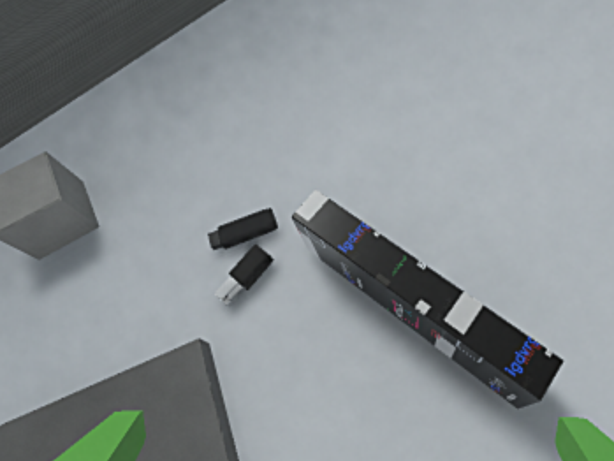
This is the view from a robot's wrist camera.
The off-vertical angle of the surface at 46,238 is 0 degrees.
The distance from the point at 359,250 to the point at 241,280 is 3.6 inches.
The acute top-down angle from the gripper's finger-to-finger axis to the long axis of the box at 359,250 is 38 degrees.
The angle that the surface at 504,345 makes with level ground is 0 degrees.
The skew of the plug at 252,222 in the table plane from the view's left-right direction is 18 degrees.
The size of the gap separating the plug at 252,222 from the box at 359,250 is 1.0 inches.
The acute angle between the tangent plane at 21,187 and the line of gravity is 90 degrees.
